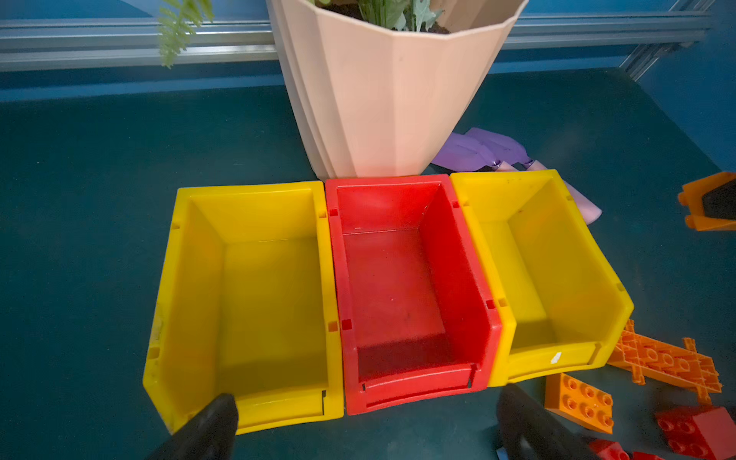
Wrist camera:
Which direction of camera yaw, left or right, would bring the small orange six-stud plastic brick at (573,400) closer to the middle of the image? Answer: right
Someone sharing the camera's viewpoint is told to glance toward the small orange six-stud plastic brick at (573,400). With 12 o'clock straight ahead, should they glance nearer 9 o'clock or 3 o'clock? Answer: 3 o'clock
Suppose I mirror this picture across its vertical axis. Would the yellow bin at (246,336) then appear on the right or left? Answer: right
